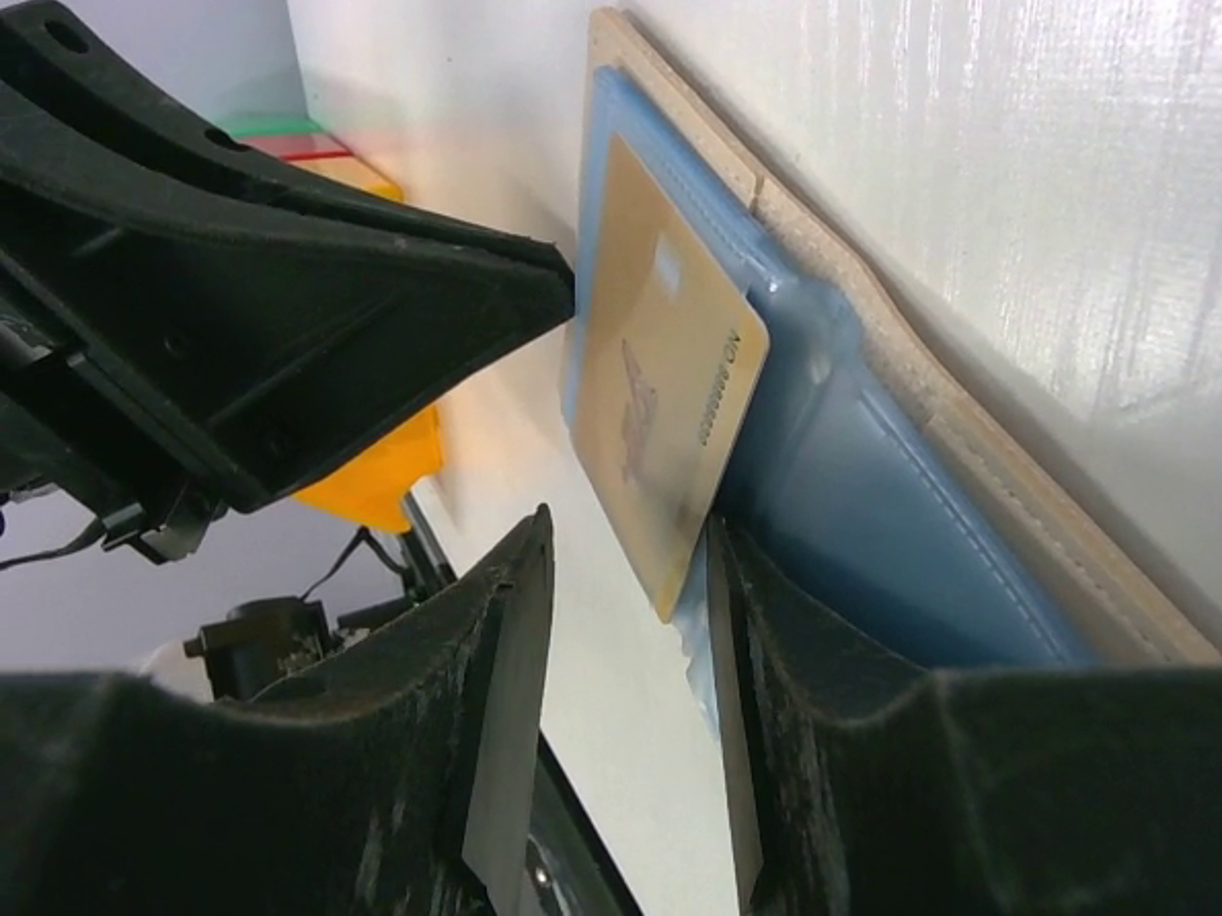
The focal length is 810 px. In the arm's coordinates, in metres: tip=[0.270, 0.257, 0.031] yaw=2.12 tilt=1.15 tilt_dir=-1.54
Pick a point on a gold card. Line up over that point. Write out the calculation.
Gold card: pixel (678, 339)
Going straight down, the gripper lands at: (674, 522)
Offset right in the picture ~ 0.004 m
Offset up in the picture ~ 0.036 m
Picture right, in the arm's axes = (cos(yaw), sin(yaw)) = (cos(2.12), sin(2.12)) = (-0.522, 0.853)
Picture up, in the arm's axes = (-sin(yaw), cos(yaw)) = (-0.853, -0.522)
Move = offset right * picture right + offset up * picture up = 0.004 * (-0.522, 0.853) + 0.036 * (-0.853, -0.522) = (-0.033, -0.015) m
Target = tip + move = (0.270, 0.257) + (-0.033, -0.015) = (0.237, 0.242) m
Length of the move = sqrt((-0.033)**2 + (-0.015)**2) = 0.036 m
Already lined up (within 0.02 m)? 0.036 >= 0.02, so no
